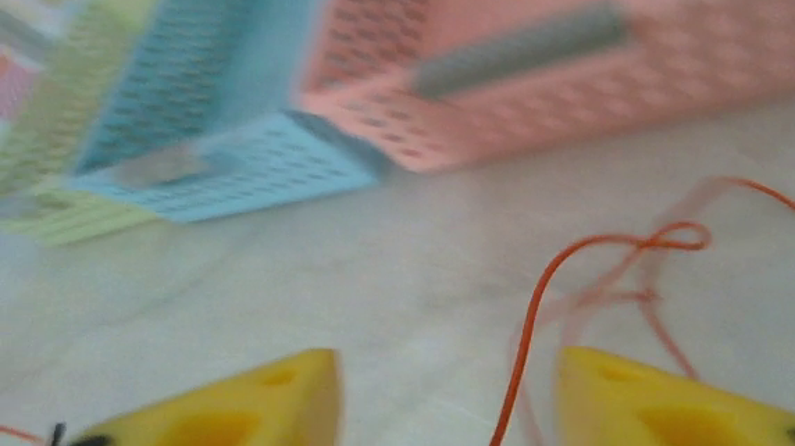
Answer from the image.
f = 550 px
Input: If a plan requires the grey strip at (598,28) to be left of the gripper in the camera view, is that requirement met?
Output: no
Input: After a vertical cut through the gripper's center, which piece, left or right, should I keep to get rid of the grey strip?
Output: left
